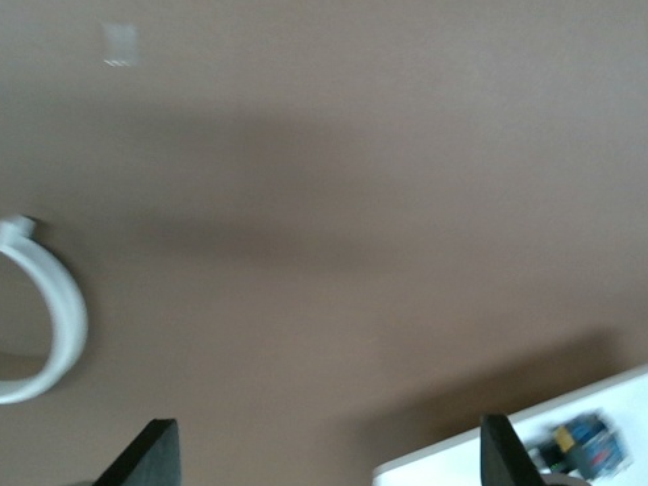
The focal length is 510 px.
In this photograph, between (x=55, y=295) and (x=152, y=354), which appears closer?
(x=55, y=295)

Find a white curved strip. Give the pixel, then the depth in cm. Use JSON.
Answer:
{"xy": [69, 319], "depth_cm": 45.0}

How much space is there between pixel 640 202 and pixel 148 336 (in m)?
0.437

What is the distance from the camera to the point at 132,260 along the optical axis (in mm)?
447

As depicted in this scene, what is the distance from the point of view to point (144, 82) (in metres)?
0.403

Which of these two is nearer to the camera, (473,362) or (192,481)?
(473,362)

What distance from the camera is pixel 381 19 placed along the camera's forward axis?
375 millimetres

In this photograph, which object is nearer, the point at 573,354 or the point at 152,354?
the point at 573,354

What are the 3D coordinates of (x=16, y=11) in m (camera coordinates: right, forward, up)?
(-0.229, 0.396, 0.174)

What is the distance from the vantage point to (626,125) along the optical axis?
1.251 ft

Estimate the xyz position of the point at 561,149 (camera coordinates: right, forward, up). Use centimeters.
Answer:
(19.0, 39.1, 7.5)

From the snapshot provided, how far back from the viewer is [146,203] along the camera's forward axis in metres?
0.432

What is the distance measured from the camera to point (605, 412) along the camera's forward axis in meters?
0.370

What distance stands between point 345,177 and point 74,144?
0.219m

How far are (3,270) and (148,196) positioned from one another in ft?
0.486

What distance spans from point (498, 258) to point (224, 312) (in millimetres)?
241

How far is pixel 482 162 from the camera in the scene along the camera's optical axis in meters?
0.399

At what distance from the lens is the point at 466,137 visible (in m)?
0.395
